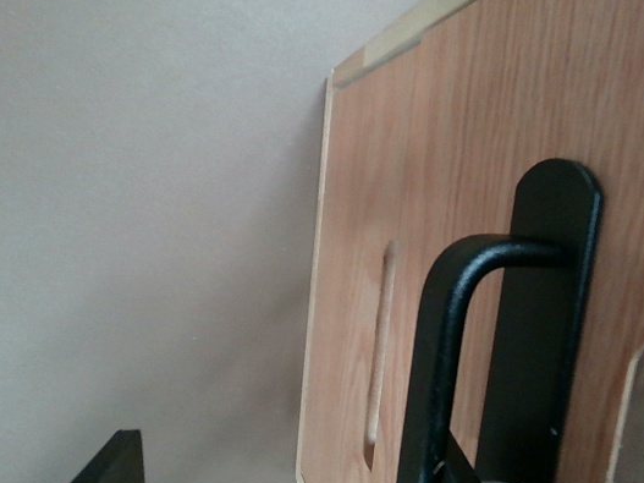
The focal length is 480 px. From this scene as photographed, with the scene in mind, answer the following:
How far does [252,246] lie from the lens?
1.122 feet

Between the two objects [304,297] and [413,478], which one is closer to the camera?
[413,478]

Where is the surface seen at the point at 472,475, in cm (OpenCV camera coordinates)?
(3.7, 5.8, 11.5)

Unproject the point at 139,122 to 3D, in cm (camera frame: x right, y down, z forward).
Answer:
(-12.0, -7.8, 31.1)

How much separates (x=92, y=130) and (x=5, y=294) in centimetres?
12.3

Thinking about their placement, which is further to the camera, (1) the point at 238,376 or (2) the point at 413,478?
(1) the point at 238,376

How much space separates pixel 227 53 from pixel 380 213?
0.551 ft

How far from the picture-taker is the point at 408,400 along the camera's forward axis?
0.395ft

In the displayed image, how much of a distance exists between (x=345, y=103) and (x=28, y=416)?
303 mm

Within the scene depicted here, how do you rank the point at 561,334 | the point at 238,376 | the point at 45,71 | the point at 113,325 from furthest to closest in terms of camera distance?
1. the point at 238,376
2. the point at 113,325
3. the point at 45,71
4. the point at 561,334

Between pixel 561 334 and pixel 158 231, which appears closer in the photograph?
pixel 561 334

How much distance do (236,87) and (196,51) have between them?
0.033m

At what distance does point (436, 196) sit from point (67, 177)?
24.5 cm

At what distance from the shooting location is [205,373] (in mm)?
349

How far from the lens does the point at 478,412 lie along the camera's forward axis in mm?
145

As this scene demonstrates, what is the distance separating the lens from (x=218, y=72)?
31.8 cm

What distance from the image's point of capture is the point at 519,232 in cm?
13.1

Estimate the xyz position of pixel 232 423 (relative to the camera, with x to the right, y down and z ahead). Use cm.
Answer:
(-6.9, 14.2, 36.1)

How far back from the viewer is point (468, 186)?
0.527 ft

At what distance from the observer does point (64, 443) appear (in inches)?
13.05

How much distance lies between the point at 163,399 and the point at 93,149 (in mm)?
183

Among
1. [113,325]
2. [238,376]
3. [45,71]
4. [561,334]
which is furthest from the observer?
[238,376]

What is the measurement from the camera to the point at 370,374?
0.765 ft
